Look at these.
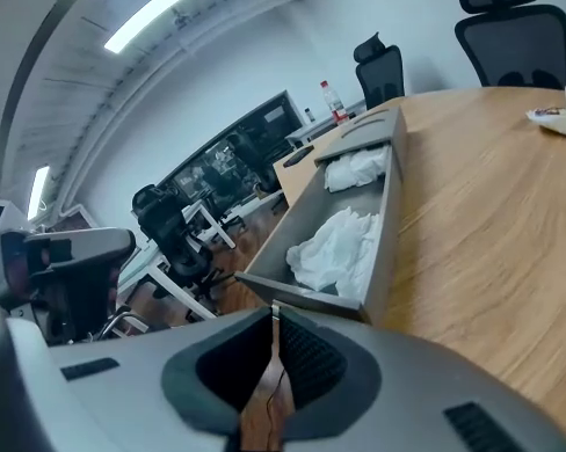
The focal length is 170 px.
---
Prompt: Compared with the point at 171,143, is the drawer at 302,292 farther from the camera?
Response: No.

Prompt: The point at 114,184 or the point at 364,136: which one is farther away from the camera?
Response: point at 114,184

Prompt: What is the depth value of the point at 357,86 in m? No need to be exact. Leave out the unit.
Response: 1.9

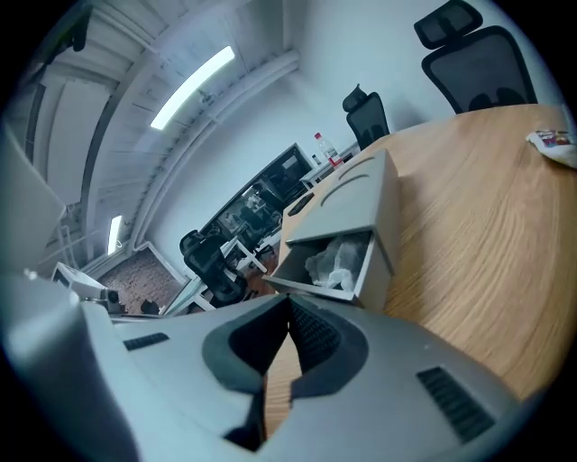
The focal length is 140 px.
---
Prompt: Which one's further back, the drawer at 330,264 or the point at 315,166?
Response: point at 315,166

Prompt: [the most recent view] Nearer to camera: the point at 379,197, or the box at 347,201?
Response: point at 379,197

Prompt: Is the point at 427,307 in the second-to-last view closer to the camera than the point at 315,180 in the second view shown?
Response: Yes.

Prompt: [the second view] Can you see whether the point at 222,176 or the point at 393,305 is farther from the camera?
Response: point at 222,176

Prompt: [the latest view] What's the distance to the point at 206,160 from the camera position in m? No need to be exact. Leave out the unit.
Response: 2.4

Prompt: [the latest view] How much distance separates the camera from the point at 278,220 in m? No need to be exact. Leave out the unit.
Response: 3.1

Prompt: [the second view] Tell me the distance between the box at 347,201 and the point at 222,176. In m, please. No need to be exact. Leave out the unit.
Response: 3.0

